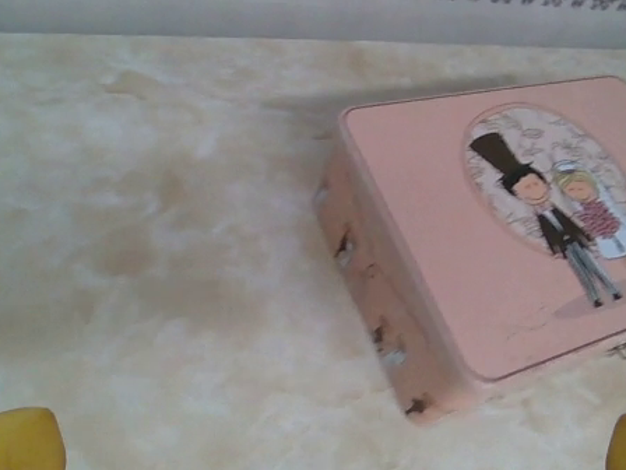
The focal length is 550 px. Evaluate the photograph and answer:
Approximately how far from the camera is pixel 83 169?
37.0cm

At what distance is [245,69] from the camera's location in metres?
0.451

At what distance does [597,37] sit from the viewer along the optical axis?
0.583 m

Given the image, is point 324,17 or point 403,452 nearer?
point 403,452

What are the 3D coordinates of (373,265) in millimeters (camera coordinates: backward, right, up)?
(-321, 36, -18)

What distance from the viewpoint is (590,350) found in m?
0.276

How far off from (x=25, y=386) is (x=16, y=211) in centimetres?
11.2

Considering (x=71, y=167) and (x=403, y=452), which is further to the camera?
(x=71, y=167)

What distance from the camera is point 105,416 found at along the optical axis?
29.2cm

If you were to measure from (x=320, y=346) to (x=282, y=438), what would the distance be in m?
0.060

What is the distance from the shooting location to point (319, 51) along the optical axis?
0.482 meters

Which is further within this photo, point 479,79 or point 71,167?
point 479,79

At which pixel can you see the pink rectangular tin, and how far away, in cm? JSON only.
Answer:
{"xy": [549, 237], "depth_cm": 30.7}

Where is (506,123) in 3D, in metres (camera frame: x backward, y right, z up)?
(-0.350, 0.125, 0.071)

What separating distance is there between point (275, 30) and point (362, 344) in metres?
0.297

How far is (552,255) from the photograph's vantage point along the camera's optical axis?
300mm

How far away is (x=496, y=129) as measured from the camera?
1.131ft

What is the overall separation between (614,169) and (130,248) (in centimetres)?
31.3
